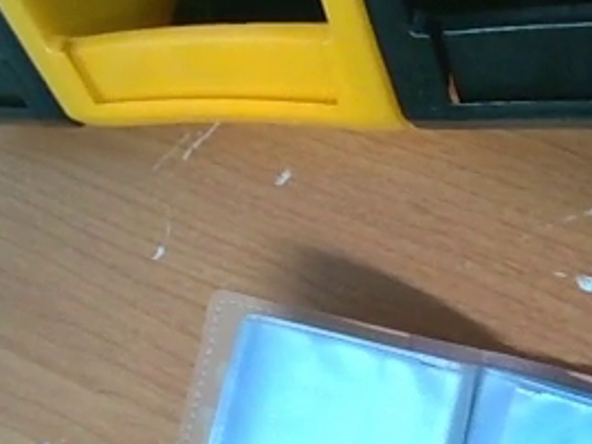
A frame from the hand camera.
Please compute the straight-line distance between the surface at (216, 172) and the surface at (80, 350).
(A) 13.8 cm
(B) 8.1 cm
(C) 23.6 cm
(D) 4.7 cm
Answer:
B
From where this photo was taken, how far away is the surface at (216, 172)?
(A) 56.3 cm
(B) 14.8 cm
(C) 28.8 cm
(D) 109.7 cm
Answer:
C
how far away is the surface at (359, 216) from the camera in this shot
(A) 25.2 cm
(B) 14.6 cm
(C) 8.5 cm
Answer:
A
How far is it from the surface at (80, 352) over to the surface at (557, 392)?
(A) 17.7 cm
(B) 9.4 cm
Answer:
A
How far is the surface at (359, 216) from the surface at (324, 220), in centimeters?
Answer:
1.2 cm.
Depth estimate for the surface at (324, 220), please.
(A) 55.5 cm
(B) 25.9 cm
Answer:
B
Along the viewing direction, how far away is the surface at (557, 392)?
(A) 5.9 cm
(B) 13.1 cm
(C) 8.8 cm
(D) 19.6 cm
Answer:
D
How far does the camera sit from the surface at (80, 352)?
(A) 67.1 cm
(B) 144.8 cm
(C) 14.4 cm
(D) 31.1 cm
Answer:
D
